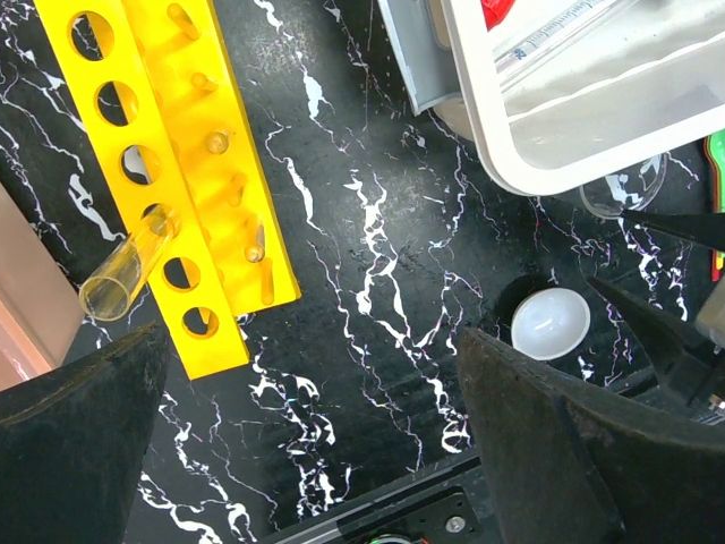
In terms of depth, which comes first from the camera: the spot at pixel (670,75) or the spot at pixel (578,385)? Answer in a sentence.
It's the spot at pixel (578,385).
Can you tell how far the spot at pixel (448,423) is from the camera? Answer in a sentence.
I'd say 17.9in.
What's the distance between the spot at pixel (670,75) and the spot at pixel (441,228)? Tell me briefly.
Close to 6.7in.
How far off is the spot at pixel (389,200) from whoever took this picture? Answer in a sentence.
Its depth is about 14.7in.
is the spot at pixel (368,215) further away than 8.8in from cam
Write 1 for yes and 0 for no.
1
